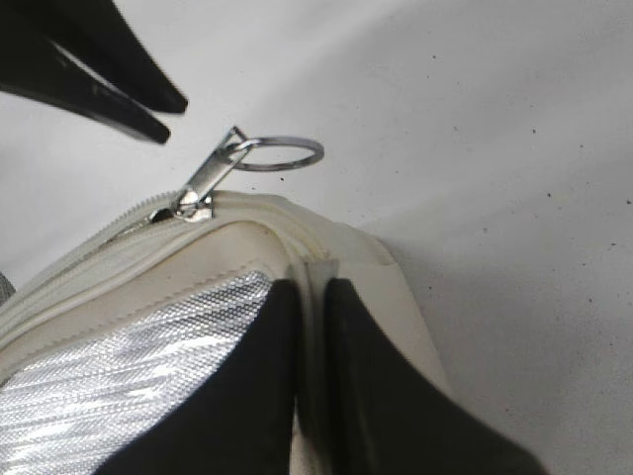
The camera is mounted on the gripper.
Is 2.7cm more than the distance from the fingertips to the bag at column 253, row 363? Return a boolean.
Answer:
False
